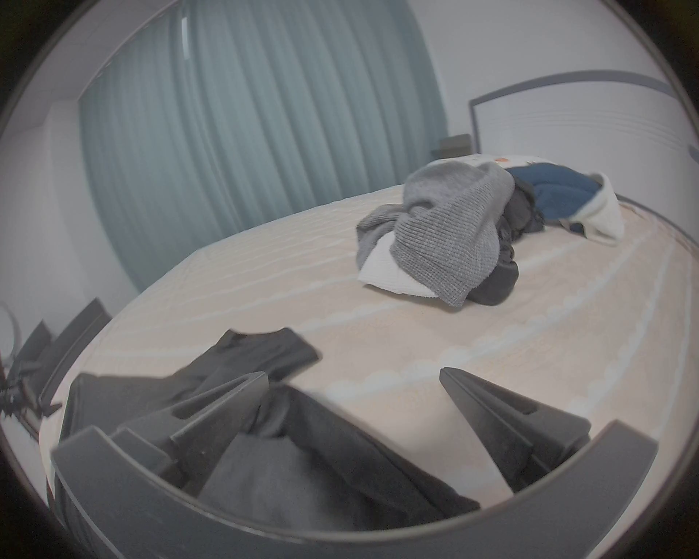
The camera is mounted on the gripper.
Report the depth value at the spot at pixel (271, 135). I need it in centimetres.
100.2
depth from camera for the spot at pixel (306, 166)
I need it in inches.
44.7
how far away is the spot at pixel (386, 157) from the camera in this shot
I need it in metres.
1.166
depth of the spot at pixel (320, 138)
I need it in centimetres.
105.7
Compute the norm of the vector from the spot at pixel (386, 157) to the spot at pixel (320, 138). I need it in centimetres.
46.4
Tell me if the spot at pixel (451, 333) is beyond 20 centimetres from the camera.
no
